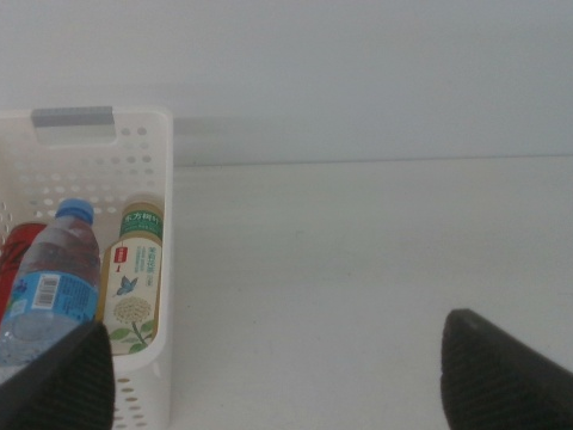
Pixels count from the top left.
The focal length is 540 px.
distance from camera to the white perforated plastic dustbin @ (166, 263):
37.2 cm.
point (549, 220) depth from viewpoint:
60.9 cm.
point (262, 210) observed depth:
61.4 cm.
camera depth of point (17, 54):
54.5 cm.
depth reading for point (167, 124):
48.9 cm.
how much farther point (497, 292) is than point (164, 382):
16.2 cm.
